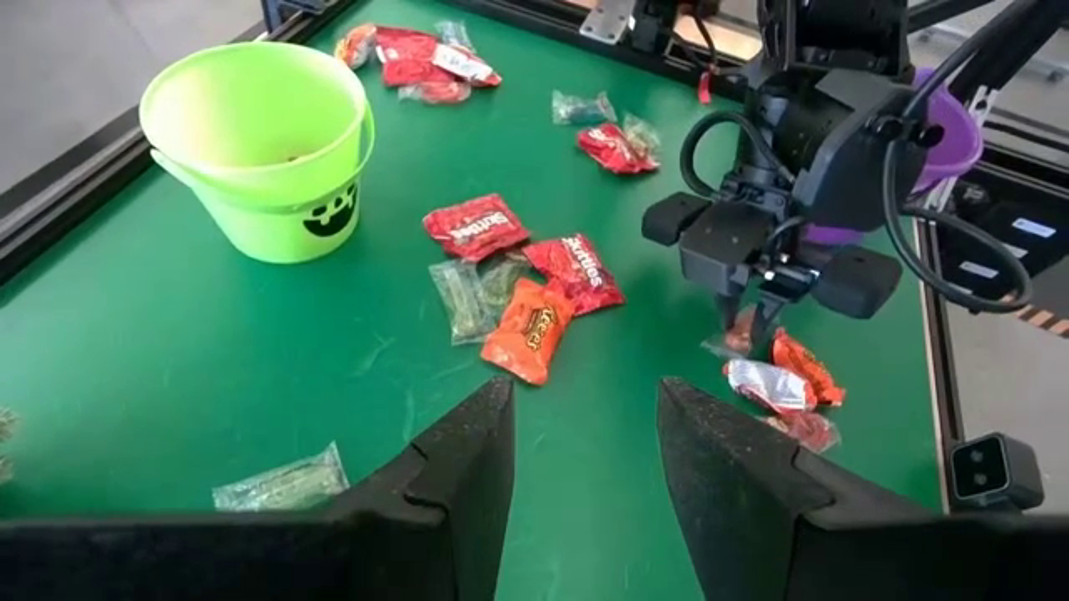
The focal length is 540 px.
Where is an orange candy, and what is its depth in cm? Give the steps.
Position in the image: (521, 343)
Edges: (503, 317), (557, 344)
Size in pixels = sqrt((557 - 503)^2 + (344 - 317)^2) = 60 px
Physical size ≈ 4.8 cm
Depth = focal length * physical size / size in pixels = 540 * 4.8 / 60 = 43.2 cm
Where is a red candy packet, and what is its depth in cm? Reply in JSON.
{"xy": [476, 227], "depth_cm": 48.5}
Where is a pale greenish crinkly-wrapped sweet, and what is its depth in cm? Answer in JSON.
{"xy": [298, 484], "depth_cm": 34.5}
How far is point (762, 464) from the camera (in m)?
0.070
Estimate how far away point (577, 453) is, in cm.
39.0
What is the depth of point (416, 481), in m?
0.064
